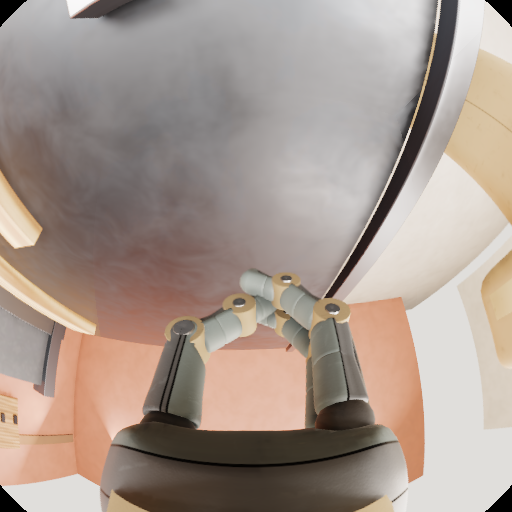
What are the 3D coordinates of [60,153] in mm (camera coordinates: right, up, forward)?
(-177, 93, 111)

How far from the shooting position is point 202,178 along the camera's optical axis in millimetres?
160

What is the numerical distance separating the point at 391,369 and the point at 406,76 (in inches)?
133.50

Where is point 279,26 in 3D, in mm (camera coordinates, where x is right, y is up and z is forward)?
(13, 131, 65)

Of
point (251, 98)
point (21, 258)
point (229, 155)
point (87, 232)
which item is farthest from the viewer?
point (21, 258)

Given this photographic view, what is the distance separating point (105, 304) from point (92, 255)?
245 mm

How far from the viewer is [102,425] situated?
1.718m

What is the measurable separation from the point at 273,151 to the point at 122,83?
0.406ft

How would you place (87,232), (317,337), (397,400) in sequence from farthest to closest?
(397,400) → (87,232) → (317,337)

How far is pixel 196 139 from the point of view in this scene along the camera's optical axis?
0.130 m

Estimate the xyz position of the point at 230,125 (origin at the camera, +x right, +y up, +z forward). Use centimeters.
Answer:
(-1.8, 9.0, 12.3)

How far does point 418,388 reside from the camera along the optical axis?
2.003 meters

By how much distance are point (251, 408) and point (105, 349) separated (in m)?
2.391

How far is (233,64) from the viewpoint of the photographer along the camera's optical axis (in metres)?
0.087

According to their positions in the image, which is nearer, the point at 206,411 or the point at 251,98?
the point at 251,98

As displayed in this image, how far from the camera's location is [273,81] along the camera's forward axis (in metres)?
0.097

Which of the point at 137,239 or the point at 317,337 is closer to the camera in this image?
the point at 317,337

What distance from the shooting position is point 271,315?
0.104 meters

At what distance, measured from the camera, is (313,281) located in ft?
1.047

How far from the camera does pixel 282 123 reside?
0.123 m

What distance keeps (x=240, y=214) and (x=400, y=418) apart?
11.643 ft

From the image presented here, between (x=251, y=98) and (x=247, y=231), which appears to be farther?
(x=247, y=231)

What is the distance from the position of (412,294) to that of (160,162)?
13.248 feet
